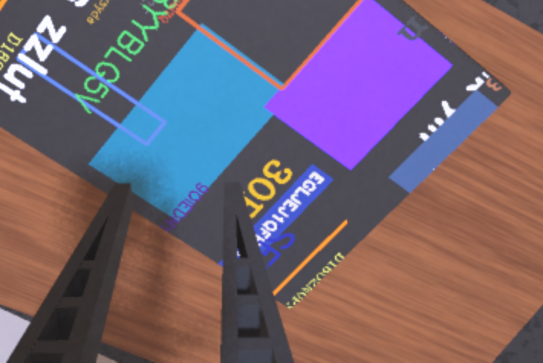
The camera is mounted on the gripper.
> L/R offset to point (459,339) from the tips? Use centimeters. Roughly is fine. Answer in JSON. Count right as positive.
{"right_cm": 14}
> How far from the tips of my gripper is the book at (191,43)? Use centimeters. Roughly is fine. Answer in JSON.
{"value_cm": 17}
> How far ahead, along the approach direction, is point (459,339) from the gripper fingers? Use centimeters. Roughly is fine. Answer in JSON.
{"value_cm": 19}
